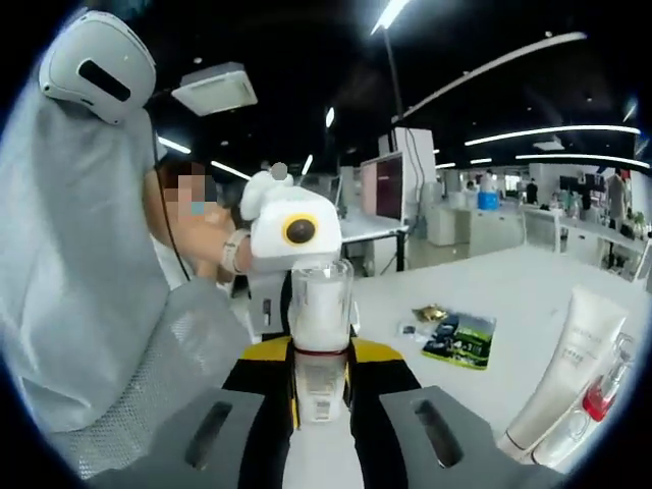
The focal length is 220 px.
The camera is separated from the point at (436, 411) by 4 cm.
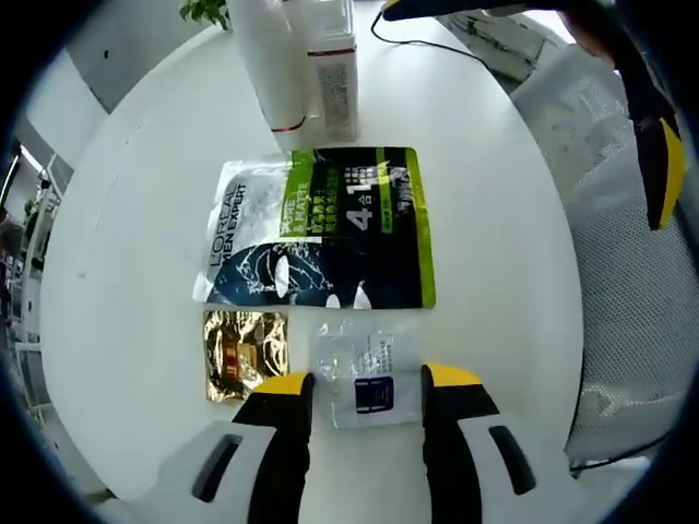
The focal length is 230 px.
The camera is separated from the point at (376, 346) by 13 cm.
